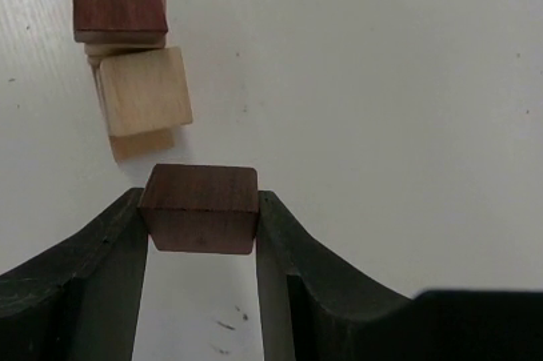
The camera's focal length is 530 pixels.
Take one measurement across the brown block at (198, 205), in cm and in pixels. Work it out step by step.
Actual size ≈ 2.5 cm
Edges: (196, 252), (200, 166)
Apparent size = √((200 - 196)² + (252 - 166)²) = 86 px
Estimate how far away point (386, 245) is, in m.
0.307
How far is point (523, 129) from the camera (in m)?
0.328
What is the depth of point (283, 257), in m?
0.094
